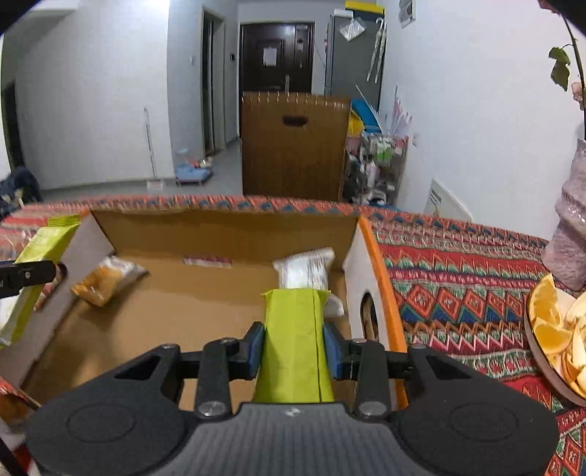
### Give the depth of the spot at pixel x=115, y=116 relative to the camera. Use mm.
around 2013 mm

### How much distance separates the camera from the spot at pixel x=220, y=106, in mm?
around 3281 mm

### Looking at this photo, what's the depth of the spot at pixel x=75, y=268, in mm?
around 233 mm

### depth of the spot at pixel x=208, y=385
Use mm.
around 66 mm

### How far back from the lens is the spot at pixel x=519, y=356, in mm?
around 191 mm

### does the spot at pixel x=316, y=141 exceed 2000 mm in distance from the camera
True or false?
false

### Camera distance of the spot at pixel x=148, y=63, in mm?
around 1718 mm

